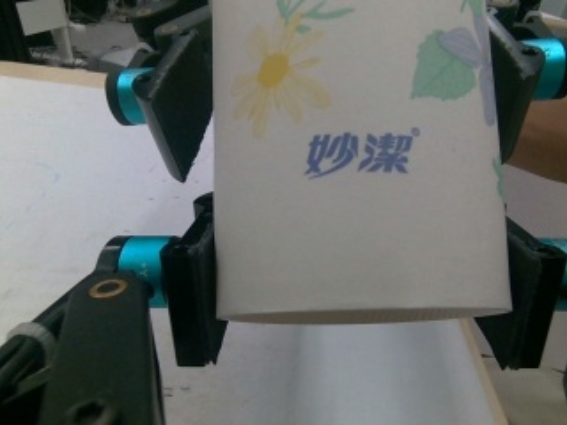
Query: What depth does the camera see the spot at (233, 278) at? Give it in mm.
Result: 74
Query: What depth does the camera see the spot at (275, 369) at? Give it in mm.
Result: 199
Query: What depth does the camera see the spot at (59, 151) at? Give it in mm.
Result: 363
